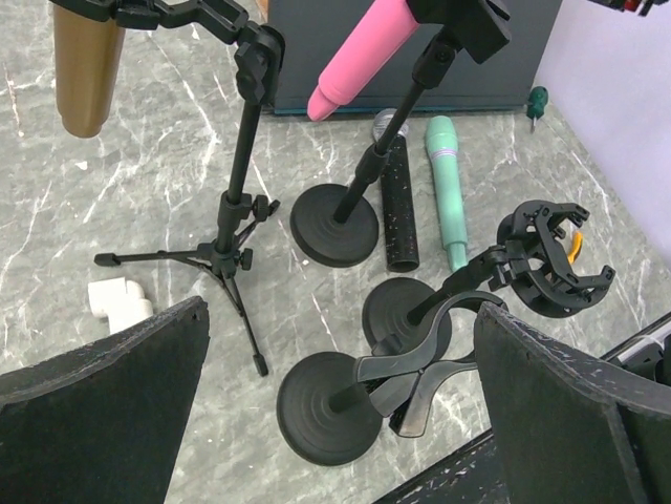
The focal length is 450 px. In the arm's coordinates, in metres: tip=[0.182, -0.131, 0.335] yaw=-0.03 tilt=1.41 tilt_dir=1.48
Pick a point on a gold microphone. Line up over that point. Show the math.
Gold microphone: pixel (87, 39)
Going straight down, the gripper lands at: (226, 434)
Offset right in the image ≈ -0.126 m
Offset up in the image ≈ 0.155 m
Image right, in the arm's axes = (cos(yaw), sin(yaw)) = (cos(-0.03), sin(-0.03)) = (1.000, -0.030)
Image up, in the arm's axes = (-sin(yaw), cos(yaw)) = (0.030, 1.000)
Move = offset right * image right + offset up * image up = -0.126 * (1.000, -0.030) + 0.155 * (0.030, 1.000) = (-0.121, 0.159) m
Goal = tip + move = (0.182, -0.131) + (-0.121, 0.159) = (0.061, 0.028) m
Distance to move = sqrt((-0.121)^2 + 0.159^2) = 0.200 m
Already lined up (within 0.02 m)? 0.200 >= 0.02, so no
